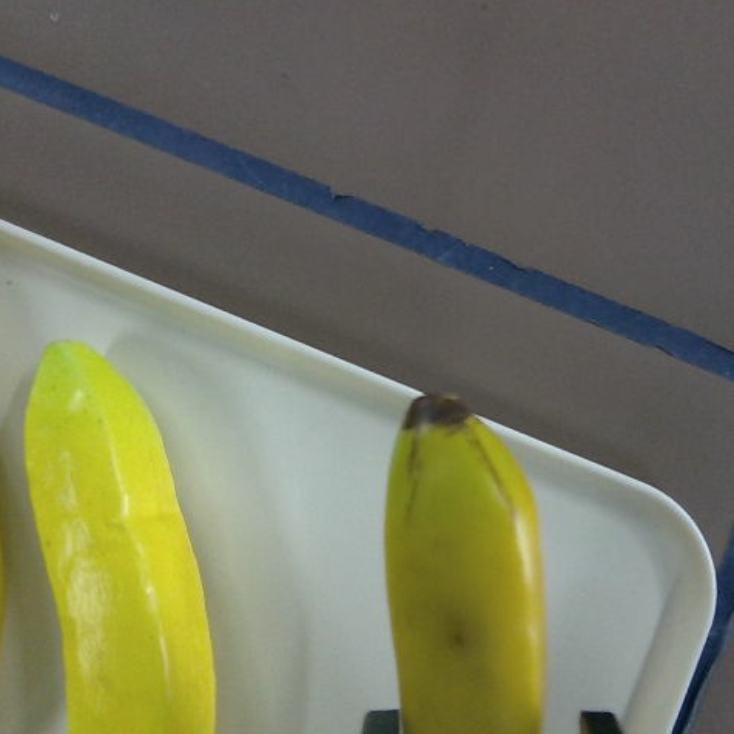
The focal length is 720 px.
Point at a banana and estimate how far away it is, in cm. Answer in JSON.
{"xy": [463, 542], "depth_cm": 15.5}
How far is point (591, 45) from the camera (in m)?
0.241
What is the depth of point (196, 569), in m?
0.218
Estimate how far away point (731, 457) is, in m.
0.235
